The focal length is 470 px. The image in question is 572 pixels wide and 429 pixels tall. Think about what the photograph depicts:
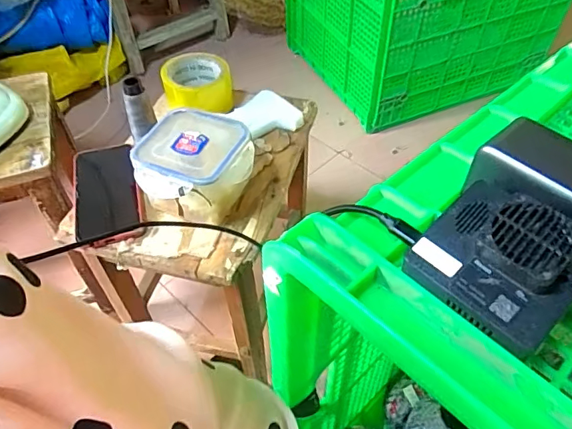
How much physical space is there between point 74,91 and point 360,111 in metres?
0.88

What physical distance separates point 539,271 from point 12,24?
5.208 ft

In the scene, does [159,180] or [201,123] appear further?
[201,123]

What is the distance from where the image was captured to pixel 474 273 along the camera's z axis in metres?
0.24

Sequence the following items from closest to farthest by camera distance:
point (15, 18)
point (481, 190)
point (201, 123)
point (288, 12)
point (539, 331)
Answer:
1. point (539, 331)
2. point (481, 190)
3. point (201, 123)
4. point (15, 18)
5. point (288, 12)

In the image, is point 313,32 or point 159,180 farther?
point 313,32

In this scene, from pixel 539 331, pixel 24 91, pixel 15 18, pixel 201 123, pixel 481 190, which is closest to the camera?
pixel 539 331

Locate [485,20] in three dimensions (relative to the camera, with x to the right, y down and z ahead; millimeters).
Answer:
(524, -510, 1221)

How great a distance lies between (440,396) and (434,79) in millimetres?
1215

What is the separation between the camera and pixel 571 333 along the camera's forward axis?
26.5cm

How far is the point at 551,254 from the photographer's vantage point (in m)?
0.23

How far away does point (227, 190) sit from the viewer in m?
0.56

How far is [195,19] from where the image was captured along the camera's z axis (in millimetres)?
1623

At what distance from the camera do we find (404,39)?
3.806ft

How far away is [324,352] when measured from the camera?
0.47m

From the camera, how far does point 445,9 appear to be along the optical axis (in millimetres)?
1148

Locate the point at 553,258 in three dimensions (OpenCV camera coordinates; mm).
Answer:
(131, 22, 228)

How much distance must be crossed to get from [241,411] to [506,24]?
132.3cm

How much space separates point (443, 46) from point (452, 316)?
3.774 ft

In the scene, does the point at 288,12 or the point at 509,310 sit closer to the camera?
the point at 509,310

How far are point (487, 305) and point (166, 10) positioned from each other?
1971 mm

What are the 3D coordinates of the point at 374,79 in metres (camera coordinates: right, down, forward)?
(0.236, -0.363, 1.254)

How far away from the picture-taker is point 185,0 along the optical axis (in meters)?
1.78
